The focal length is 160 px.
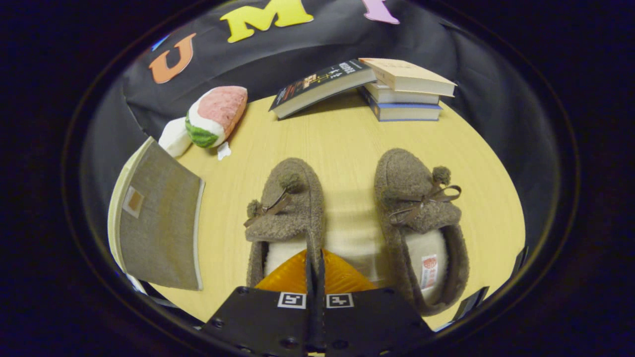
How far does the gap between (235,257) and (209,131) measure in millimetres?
304

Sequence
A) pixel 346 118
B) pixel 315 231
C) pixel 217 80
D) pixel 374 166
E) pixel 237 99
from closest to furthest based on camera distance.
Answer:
pixel 315 231, pixel 374 166, pixel 346 118, pixel 237 99, pixel 217 80

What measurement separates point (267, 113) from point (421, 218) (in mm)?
459

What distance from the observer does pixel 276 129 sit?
1.123ft

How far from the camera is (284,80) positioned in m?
0.520

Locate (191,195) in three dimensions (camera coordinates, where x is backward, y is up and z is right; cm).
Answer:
(-23.2, -3.2, -25.4)

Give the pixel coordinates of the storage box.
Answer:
(158, 222)

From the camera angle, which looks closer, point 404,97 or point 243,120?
point 404,97

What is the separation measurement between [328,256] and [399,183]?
0.106m

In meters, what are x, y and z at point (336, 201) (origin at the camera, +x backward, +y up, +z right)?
(-0.212, -0.030, 0.019)

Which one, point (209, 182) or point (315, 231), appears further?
point (209, 182)

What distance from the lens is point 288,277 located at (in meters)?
0.090

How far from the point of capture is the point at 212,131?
282 millimetres

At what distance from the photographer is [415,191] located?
0.136 meters

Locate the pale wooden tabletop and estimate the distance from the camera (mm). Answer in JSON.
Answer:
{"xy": [342, 144], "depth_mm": 276}

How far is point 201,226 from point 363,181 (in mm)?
294

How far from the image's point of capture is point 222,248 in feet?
0.613

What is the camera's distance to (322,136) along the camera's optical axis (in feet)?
0.980

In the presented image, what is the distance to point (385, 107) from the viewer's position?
271 mm
